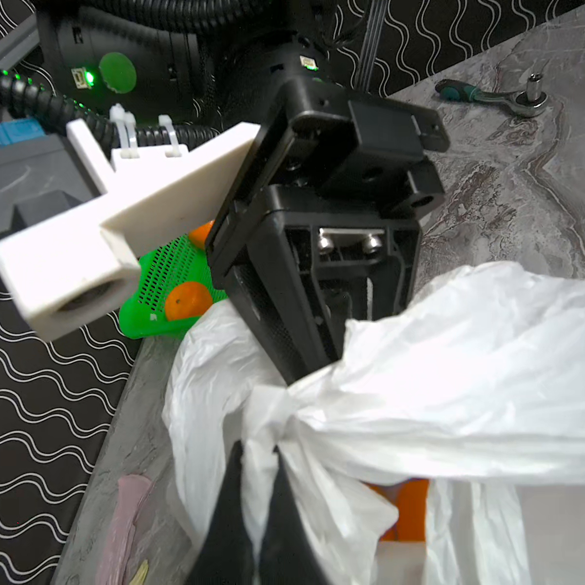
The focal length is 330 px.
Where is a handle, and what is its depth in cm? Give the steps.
Pixel: (455, 90)
Endpoints: (435, 88), (480, 93)
Span in the image = sqrt((480 - 435)**2 + (93 - 88)**2) = 45 px
True span ~ 6.4 cm
Depth = focal length * true span / span in the image = 330 * 6.4 / 45 = 46.9 cm
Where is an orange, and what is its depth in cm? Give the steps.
Pixel: (188, 301)
Endpoints: (165, 303), (210, 296)
Span in the image = sqrt((210 - 165)**2 + (303 - 296)**2) = 46 px
True span ~ 7.2 cm
Depth = focal length * true span / span in the image = 330 * 7.2 / 46 = 51.7 cm
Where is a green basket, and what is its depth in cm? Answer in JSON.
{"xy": [176, 264], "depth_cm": 58.5}
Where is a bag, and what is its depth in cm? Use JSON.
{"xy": [546, 393], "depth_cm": 7.4}
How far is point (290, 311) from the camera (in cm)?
10.9
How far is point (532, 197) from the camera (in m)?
0.34
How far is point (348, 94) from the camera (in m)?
0.10
